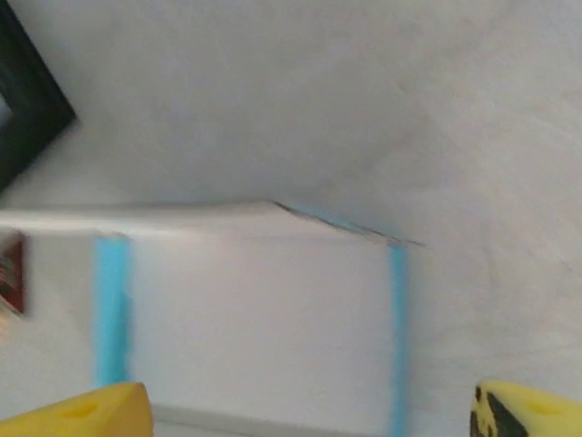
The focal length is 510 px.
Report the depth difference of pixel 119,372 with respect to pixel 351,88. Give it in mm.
60 millimetres

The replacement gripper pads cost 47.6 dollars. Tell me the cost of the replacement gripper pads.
47.6 dollars

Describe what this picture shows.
A blurry close-up shows a white panel-like object with light blue edges on a pale grey surface, with part of a black object in the top left corner and yellow gripper fingers at the bottom.

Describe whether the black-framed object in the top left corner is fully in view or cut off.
It is cut off by the edge of the photo.

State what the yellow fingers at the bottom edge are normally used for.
Gripping and picking up objects

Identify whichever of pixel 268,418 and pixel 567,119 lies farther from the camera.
pixel 268,418

